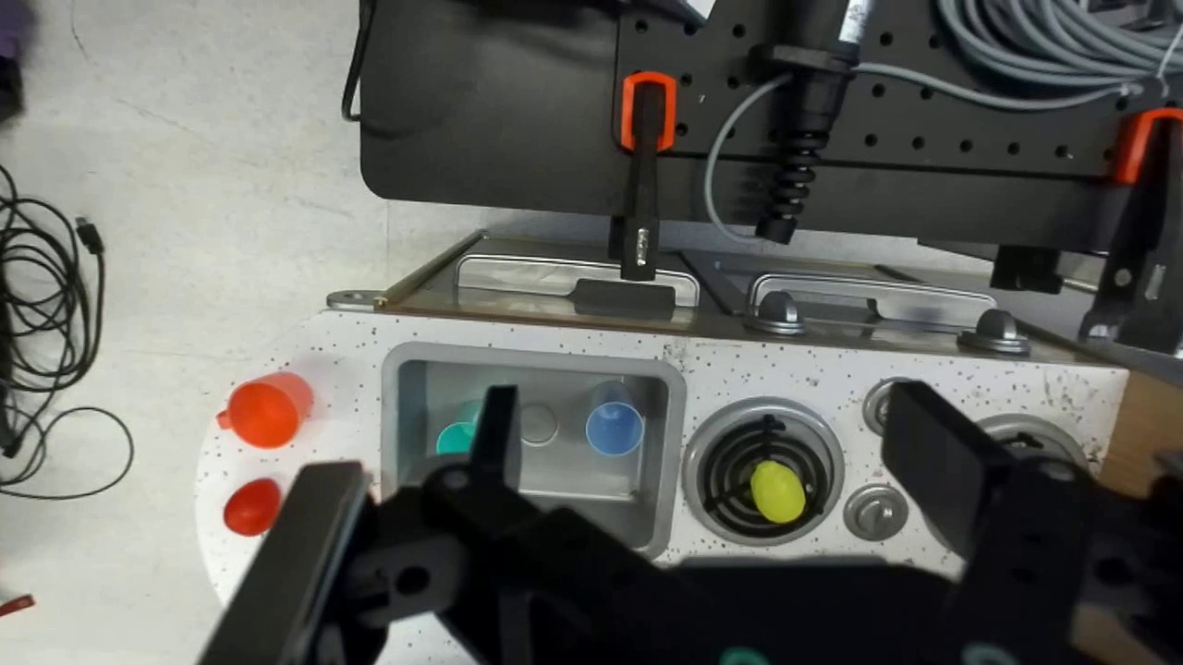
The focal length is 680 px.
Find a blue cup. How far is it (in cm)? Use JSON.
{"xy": [614, 430], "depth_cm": 56.3}
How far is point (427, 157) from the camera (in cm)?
38.8
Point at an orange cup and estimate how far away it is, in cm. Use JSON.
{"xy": [269, 405], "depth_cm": 53.6}
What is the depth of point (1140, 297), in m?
0.345
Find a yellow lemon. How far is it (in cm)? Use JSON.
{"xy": [778, 492], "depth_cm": 52.5}
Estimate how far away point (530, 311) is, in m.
0.590
